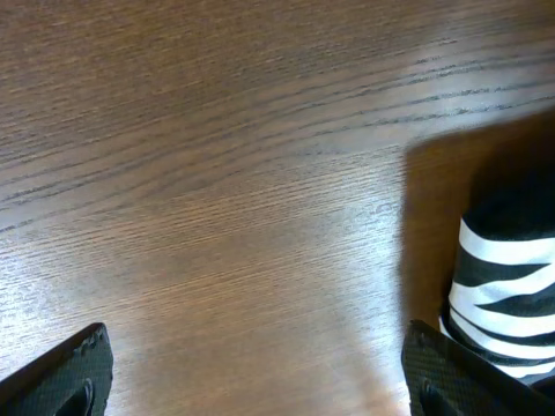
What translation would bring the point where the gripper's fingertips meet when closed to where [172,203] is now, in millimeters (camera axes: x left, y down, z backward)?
(46, -36, -86)

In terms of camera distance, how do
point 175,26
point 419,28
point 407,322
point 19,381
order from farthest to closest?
point 407,322 → point 419,28 → point 175,26 → point 19,381

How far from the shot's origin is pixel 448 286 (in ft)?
0.884

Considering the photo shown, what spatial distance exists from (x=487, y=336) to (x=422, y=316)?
0.140 ft

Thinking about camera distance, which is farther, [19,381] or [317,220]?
[317,220]

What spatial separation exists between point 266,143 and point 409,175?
0.278ft

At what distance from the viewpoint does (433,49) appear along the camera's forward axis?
0.175 m

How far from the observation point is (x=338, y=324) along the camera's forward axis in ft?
0.853

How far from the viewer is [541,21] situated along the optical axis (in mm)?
182

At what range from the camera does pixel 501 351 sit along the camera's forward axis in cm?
25.8

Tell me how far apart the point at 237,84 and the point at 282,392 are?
232mm

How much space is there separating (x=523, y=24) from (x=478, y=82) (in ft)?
0.099

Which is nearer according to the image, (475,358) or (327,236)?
(475,358)

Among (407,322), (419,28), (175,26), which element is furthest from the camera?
(407,322)

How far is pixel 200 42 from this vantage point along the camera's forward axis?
0.148 m

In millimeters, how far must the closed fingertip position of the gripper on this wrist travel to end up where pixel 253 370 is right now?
187

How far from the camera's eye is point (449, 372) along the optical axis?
7.4cm

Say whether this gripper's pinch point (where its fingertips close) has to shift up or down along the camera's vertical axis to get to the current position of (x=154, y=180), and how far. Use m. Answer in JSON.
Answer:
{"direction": "up", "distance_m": 0.047}

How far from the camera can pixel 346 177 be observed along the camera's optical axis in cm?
19.9

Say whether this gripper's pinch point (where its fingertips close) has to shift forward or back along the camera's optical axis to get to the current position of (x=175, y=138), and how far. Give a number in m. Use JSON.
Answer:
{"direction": "forward", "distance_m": 0.070}

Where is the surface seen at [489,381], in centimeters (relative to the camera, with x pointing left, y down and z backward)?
(-3.6, 3.0, -6.5)

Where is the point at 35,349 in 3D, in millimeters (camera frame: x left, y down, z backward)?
(137, 80, -204)

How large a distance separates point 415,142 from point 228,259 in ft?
0.386

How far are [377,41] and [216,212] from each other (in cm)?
10.9

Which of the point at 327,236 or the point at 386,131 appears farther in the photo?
the point at 327,236

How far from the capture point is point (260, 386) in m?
0.275

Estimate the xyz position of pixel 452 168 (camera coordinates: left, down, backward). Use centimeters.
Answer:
(-9.8, -2.2, -21.5)
